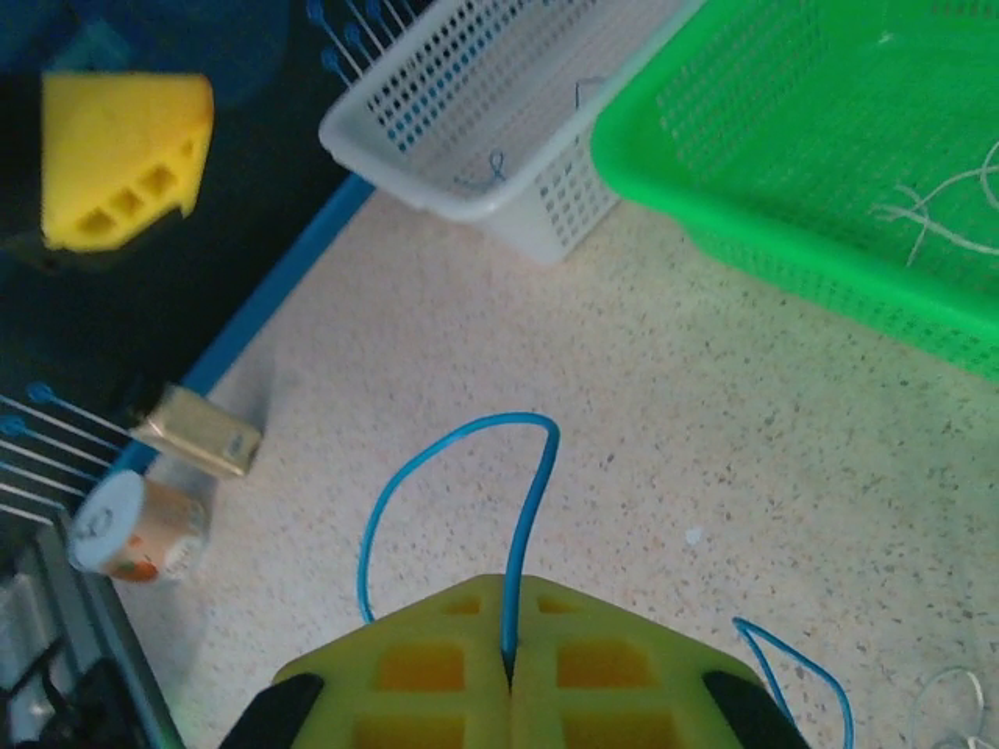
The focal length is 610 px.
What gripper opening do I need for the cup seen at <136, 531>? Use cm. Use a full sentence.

The real width of the cup seen at <136, 531> is roughly 9.8 centimeters.

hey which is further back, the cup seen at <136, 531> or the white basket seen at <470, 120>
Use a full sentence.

In this photo, of the cup seen at <136, 531> and the white basket seen at <470, 120>, the more distant one is the white basket.

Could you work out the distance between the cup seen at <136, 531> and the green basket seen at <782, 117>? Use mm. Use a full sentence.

Measured in 3D, the distance from the cup seen at <136, 531> to the green basket seen at <782, 117> is 519 millimeters.

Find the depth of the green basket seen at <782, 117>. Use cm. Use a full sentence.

The distance from the camera to the green basket seen at <782, 117> is 39.2 centimeters.

